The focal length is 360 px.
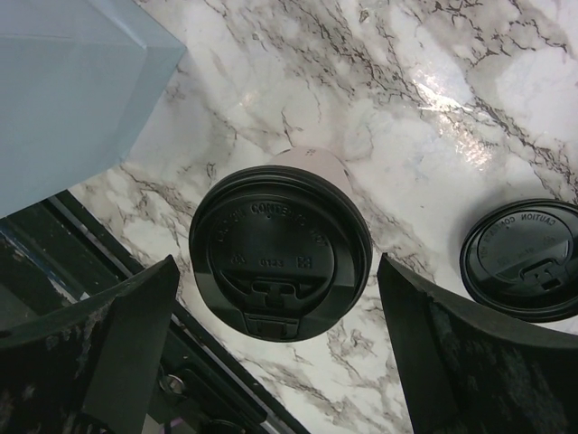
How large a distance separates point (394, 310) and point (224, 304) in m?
0.083

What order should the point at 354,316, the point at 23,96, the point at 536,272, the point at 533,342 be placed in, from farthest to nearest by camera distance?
the point at 354,316
the point at 536,272
the point at 23,96
the point at 533,342

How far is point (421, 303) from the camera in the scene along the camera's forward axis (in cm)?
10.1

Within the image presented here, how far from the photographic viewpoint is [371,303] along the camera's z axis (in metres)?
0.305

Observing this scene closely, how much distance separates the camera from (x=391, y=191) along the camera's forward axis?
0.853 feet

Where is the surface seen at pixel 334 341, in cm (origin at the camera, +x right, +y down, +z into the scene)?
(4.0, 11.4, 33.0)

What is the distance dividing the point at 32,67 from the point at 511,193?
27.9cm

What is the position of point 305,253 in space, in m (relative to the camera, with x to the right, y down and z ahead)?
(0.006, 0.015, 0.157)

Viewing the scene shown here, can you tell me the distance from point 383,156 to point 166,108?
0.164 meters

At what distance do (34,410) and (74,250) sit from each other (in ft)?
1.050

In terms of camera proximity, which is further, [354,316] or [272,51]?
[354,316]

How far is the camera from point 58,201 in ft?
1.065

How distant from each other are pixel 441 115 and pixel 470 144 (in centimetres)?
2.9

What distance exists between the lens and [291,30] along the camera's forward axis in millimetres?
228

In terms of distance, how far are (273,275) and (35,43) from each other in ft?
0.422

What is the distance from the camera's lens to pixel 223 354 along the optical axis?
0.366 metres

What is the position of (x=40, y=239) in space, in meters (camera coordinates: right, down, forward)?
(-0.248, 0.020, 0.346)

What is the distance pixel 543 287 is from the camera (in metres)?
0.259

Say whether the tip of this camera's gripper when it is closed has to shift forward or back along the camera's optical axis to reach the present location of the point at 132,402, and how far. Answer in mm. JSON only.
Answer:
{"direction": "back", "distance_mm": 43}

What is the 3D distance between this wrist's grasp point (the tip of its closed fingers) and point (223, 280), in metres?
0.036

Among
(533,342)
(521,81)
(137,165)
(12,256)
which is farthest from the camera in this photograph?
(12,256)

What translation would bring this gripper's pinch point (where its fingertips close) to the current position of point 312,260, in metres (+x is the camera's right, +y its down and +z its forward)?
(0.016, -0.001, 0.009)

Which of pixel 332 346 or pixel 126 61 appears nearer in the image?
pixel 126 61

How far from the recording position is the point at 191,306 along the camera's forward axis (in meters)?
0.345

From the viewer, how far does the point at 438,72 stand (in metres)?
0.222

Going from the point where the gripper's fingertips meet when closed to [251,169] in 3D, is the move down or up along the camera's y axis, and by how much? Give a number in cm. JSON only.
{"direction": "up", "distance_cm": 4.2}

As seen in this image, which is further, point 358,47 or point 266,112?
point 266,112
